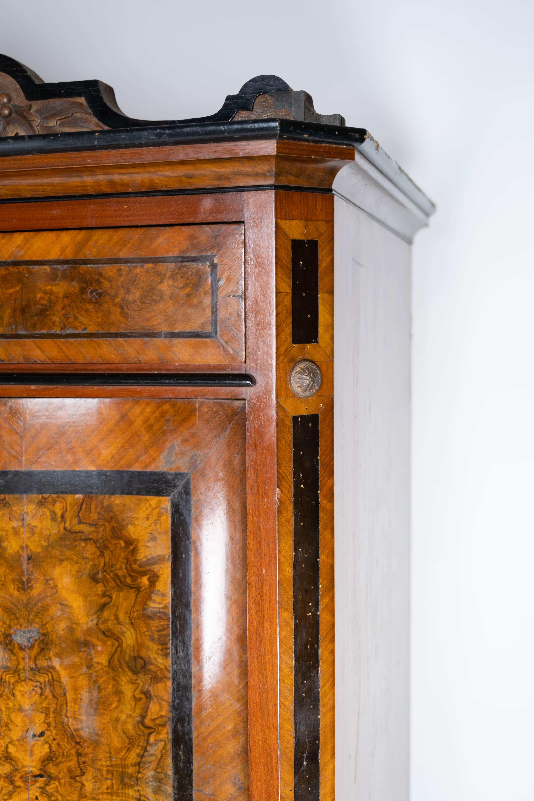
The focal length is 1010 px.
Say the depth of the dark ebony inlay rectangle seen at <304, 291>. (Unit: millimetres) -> 1039 millimetres
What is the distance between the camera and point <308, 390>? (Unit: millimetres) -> 1041 millimetres
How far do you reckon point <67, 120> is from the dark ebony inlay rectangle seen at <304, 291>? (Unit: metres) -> 0.336 metres
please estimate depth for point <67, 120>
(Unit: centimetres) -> 112.0 centimetres
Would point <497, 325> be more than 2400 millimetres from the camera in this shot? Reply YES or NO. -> NO
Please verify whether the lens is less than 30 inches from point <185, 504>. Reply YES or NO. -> NO
